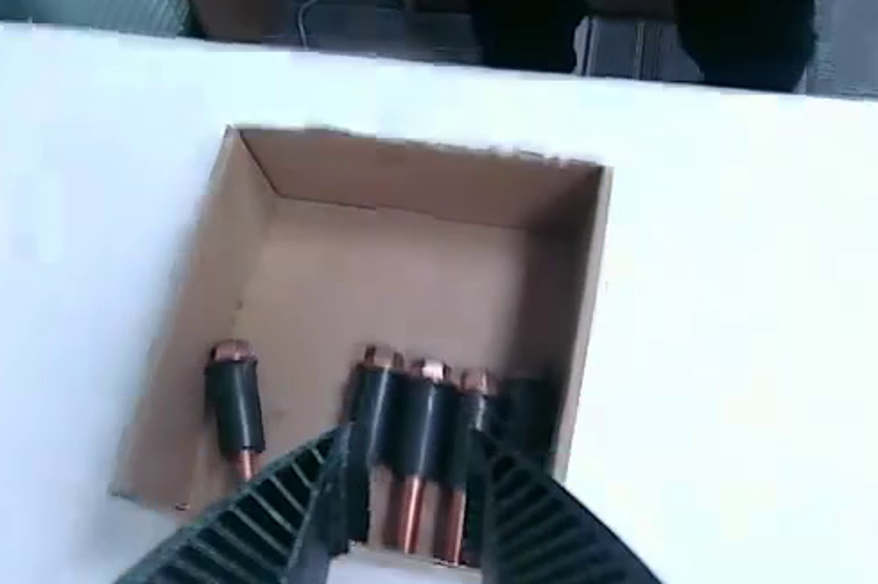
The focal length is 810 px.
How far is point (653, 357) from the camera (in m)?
0.32
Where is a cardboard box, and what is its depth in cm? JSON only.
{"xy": [339, 240], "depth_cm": 35.9}
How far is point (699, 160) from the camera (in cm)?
35.3
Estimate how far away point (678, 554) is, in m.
0.30
